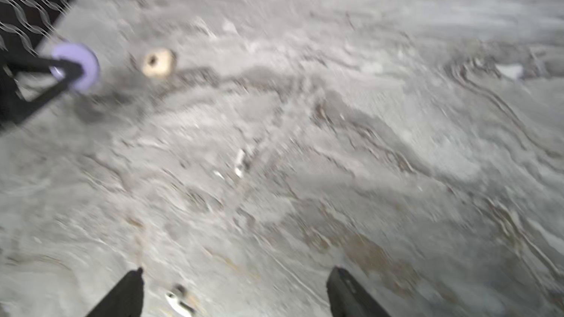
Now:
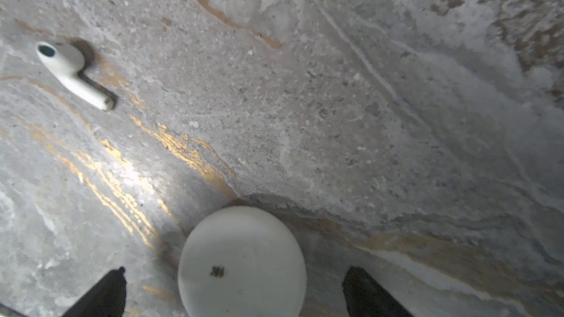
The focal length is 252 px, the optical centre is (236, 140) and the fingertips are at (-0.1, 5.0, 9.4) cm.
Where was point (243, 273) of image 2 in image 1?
out of view
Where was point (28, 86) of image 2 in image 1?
[158, 310]
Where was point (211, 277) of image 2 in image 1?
out of view
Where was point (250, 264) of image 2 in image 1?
out of view
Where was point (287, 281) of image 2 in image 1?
out of view
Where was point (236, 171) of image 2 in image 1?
out of view
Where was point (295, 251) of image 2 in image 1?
out of view
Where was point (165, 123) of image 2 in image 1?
out of view
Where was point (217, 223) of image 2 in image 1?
out of view
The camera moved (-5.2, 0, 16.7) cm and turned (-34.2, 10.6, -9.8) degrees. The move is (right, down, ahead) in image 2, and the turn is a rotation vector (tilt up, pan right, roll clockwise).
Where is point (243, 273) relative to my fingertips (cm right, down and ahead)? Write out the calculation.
Match in image 1: out of view, so can't triangulate
Depth ≈ 9.0 cm
Right of the camera ≈ 0.2 cm
Down from the camera ≈ 4.5 cm
Offset = (right, down, depth) − fingertips = (0.2, 4.5, 9.0) − (-0.1, 5.0, 9.4) = (0.3, -0.5, -0.4) cm
Between the fingers? yes
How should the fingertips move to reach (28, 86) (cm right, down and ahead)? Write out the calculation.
Match in image 1: (158, 310)
Lens distortion: small
With the camera's turn undone = (158, 310) rotated by (34.2, -10.6, 9.8) degrees = (107, 127)
Shift in x = 107 − 28 = 79 px
Pixels from centre = 107 − 236 = -129 px
Depth = (focal length × move right − pixels from centre × move ahead) / shift = (252 × (-5.2) − (-129) × 16.7) / 79 = (-1310.4 − (-2154.3)) / 79 = 843.9 / 79 = 10.7 cm
Right of the camera = (x − centre x) × depth / focal length = (28 − 236) × 10.7 / 252 = -8.8 cm
Down from the camera = (y − centre y) × depth / focal length = (86 − 140) × 10.7 / 252 = -2.3 cm
Offset = (right, down, depth) − fingertips = (-8.8, -2.3, 10.7) − (-0.1, 5.0, 9.4) = (-8.7, -7.3, 1.3) cm
Between the fingers? no
